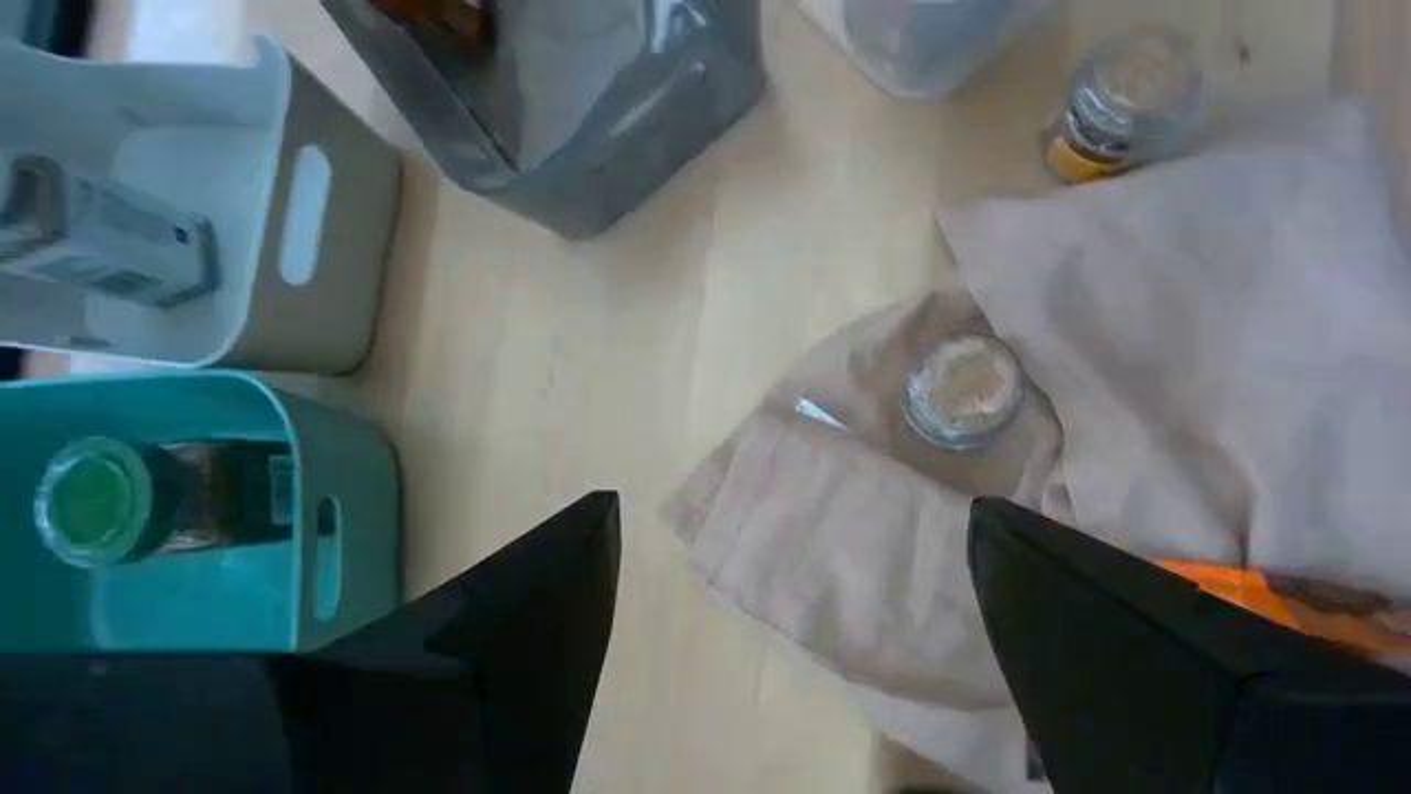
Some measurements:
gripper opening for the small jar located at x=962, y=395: 4 centimeters.
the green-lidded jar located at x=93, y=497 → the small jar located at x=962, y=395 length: 30 centimeters.
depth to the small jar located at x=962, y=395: 24 centimeters.
